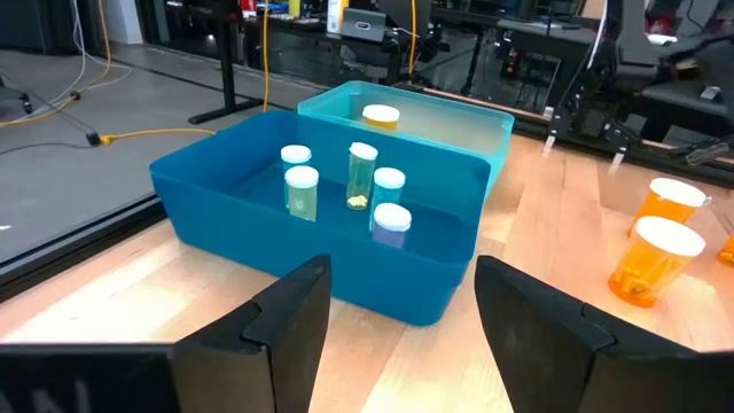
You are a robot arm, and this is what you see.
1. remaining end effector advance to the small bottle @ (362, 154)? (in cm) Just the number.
25.6
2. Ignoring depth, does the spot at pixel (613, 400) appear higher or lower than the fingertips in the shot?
lower
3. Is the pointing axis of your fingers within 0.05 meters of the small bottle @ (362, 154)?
yes
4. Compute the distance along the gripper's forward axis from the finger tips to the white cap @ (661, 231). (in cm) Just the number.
17.4
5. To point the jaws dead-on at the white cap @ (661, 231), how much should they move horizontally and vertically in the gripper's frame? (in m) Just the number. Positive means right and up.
0.222, -0.061
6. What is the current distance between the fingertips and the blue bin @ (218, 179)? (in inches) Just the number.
11.9
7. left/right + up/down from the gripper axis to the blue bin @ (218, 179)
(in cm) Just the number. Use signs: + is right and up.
-16.0, -4.0
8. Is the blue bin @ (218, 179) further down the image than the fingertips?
no
